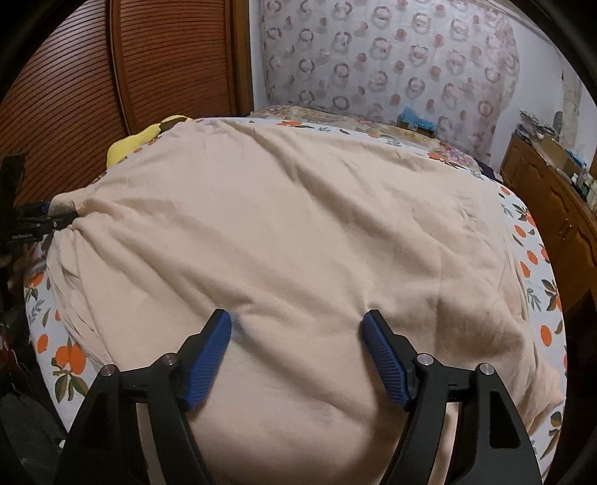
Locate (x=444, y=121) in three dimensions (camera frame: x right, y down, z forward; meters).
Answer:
(1.225, -1.102, 1.375)

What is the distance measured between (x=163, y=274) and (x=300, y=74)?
2.21 meters

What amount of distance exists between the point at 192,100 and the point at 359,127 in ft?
2.84

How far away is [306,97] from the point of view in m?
1.75

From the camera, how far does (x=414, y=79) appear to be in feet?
4.15

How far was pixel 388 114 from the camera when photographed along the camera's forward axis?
1.58m

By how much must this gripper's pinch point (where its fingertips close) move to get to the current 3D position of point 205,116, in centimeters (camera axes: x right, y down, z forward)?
(-47.9, -76.0, 85.7)

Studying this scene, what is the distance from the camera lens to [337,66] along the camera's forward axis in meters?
1.44

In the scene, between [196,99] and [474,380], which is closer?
[474,380]

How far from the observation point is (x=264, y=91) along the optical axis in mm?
1834

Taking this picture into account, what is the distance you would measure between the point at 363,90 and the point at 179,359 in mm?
2111

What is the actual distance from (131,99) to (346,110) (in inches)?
67.09

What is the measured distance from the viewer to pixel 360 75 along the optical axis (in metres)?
1.43

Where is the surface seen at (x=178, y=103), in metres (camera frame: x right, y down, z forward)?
(-0.541, -0.690, 0.789)

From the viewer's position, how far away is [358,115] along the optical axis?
1694 mm

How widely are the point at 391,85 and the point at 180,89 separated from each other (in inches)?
62.19

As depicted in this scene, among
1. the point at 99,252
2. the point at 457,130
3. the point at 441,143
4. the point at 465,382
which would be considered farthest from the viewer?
the point at 457,130

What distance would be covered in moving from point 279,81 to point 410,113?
1.22 m

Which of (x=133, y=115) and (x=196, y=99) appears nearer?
(x=133, y=115)

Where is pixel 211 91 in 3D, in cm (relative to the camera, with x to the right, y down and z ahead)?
(-45.1, -85.9, 93.2)

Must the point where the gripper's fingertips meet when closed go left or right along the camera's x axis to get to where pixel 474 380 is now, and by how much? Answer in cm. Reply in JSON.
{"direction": "right", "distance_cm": 6.0}

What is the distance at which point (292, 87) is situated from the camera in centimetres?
172.0

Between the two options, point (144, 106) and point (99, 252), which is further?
point (144, 106)

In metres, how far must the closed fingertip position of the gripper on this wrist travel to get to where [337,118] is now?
1.33

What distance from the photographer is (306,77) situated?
160.4cm

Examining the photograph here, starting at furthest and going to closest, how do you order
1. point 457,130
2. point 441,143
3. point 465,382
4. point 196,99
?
point 457,130
point 441,143
point 196,99
point 465,382

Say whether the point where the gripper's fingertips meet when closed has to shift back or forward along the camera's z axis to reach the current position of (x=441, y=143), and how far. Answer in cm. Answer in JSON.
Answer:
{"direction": "forward", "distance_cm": 87.4}
